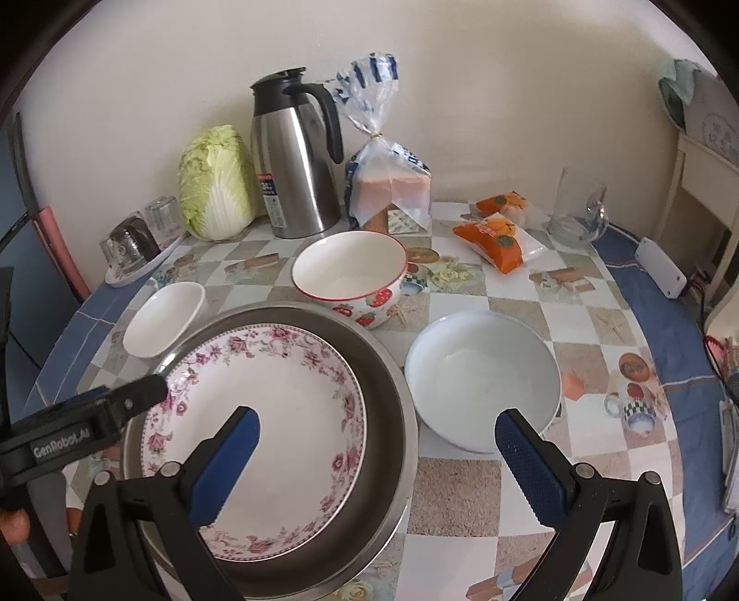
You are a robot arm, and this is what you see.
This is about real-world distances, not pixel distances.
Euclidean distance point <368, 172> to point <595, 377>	36.2 cm
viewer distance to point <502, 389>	20.8 cm
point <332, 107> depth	29.0 cm
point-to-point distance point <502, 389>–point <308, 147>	39.9 cm
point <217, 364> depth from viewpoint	21.8 cm
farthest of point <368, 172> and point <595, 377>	Point <368, 172>
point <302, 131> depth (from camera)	33.2 cm
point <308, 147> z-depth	35.1 cm
